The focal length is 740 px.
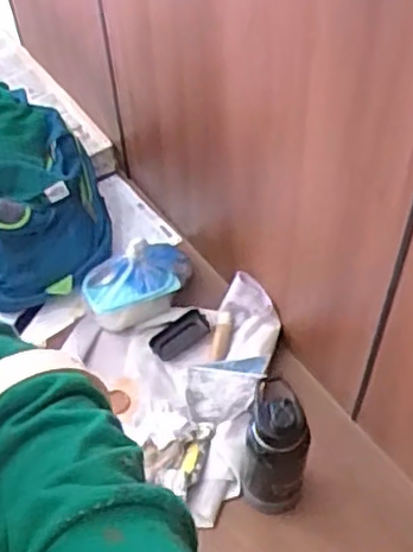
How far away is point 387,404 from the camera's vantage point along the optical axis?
1.05 m

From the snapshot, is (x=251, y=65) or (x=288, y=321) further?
(x=288, y=321)

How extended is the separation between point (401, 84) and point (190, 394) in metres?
0.59

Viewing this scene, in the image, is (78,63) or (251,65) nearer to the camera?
(251,65)

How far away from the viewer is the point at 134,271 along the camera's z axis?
48.18 inches

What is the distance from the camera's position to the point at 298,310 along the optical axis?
118.9 cm

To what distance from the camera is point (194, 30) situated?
3.752 ft

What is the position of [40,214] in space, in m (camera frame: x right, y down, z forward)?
(-0.264, -0.096, 1.184)

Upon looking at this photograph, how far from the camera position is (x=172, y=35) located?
119.3 centimetres

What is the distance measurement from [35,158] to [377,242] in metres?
0.58

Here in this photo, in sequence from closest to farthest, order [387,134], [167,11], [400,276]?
[387,134], [400,276], [167,11]

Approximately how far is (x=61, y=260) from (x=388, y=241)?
1.894 ft

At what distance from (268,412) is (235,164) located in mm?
444

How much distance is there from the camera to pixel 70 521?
0.26 metres

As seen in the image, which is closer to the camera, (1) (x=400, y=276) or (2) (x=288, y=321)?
(1) (x=400, y=276)

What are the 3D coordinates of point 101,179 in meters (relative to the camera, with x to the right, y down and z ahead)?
(-0.201, -0.180, 1.427)

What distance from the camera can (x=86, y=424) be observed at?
313 millimetres

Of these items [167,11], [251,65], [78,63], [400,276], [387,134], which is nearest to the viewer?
[387,134]

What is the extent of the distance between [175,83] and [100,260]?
0.32m

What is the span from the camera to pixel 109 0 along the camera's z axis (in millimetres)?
1296

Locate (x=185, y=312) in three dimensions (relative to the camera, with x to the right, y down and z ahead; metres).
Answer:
(-0.036, 0.064, 1.254)

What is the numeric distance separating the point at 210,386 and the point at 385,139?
500 millimetres

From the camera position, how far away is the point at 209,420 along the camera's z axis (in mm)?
1123
